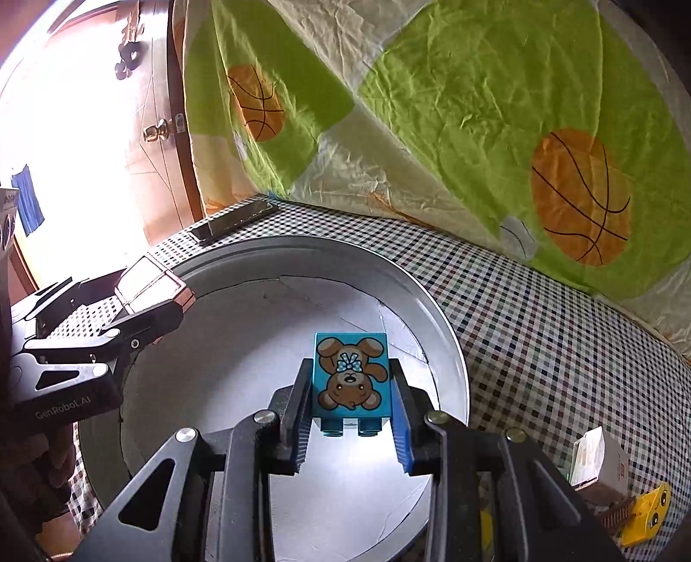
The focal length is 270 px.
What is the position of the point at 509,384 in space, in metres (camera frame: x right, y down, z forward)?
(0.136, 0.073, 0.187)

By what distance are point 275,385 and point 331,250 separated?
0.411ft

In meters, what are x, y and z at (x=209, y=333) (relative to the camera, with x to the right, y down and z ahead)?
(-0.129, 0.034, 0.222)

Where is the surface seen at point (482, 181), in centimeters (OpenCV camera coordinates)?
(16.2, -14.1, 27.2)

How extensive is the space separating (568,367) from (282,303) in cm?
29.8

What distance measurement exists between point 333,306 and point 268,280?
7.6 centimetres

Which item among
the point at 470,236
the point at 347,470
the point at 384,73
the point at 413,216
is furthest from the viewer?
the point at 413,216

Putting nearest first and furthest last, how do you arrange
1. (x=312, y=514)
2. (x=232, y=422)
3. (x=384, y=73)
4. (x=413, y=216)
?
(x=312, y=514), (x=232, y=422), (x=384, y=73), (x=413, y=216)

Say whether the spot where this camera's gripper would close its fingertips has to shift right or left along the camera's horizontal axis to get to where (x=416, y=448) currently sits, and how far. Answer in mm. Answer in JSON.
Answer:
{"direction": "right", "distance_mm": 18}

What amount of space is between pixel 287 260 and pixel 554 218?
12.17 inches

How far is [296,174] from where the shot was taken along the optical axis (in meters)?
0.405

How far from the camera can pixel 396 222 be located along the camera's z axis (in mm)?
394

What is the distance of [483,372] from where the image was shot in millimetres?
198

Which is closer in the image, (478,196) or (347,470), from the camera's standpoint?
(347,470)

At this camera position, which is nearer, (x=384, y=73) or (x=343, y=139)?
(x=384, y=73)

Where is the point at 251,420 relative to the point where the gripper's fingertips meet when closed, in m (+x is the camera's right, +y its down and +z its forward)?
(-0.031, 0.001, -0.058)

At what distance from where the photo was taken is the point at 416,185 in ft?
1.109

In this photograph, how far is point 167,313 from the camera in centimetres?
12.2

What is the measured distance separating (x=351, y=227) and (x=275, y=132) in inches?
8.56

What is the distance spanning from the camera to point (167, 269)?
14.7 centimetres

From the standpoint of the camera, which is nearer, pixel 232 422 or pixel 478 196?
pixel 232 422

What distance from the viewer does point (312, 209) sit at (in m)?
0.447

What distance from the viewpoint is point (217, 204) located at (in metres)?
0.558

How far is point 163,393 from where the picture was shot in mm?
171

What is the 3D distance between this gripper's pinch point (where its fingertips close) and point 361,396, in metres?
0.033

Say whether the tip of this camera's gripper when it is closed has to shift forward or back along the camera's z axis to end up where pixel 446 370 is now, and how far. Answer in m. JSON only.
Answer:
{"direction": "forward", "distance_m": 0.028}

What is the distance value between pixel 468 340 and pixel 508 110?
24.9cm
